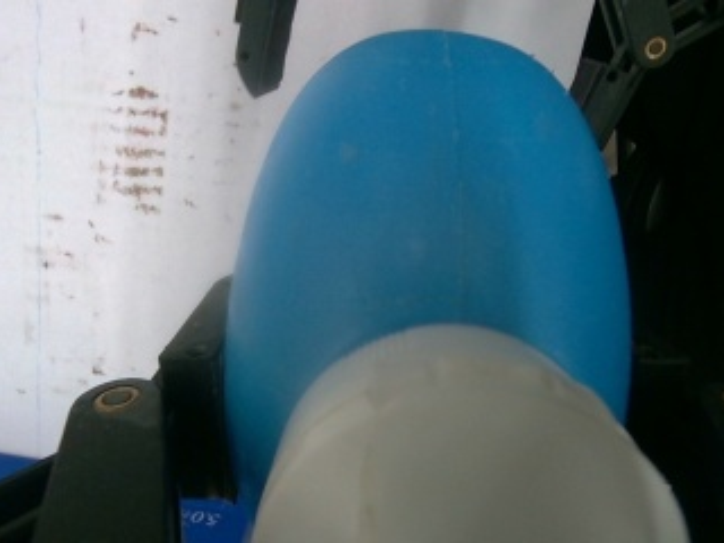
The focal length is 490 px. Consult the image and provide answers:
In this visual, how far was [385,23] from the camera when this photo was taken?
0.921 feet

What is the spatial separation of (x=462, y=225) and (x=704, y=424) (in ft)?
0.157

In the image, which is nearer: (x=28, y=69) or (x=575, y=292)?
(x=575, y=292)

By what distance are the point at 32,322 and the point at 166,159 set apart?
0.140 m

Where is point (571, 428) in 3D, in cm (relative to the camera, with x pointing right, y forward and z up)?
(2.5, 5.9, -1.9)

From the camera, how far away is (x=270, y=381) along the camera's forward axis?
0.263 ft

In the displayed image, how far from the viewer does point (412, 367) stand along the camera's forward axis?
0.064 m

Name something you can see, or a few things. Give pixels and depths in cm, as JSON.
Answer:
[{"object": "white cap", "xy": [460, 451], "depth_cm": 5.7}]

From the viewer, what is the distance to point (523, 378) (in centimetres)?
6.3

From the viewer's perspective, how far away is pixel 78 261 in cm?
30.8

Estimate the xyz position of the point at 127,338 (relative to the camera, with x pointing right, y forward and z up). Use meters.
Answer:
(-0.155, 0.320, -0.044)

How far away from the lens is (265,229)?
0.086 metres

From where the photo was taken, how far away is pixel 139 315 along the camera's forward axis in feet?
1.040

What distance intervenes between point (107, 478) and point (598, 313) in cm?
7.7

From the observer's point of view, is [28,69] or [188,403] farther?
[28,69]

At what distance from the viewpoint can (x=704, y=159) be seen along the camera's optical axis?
409 mm

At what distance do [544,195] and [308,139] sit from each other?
0.041m
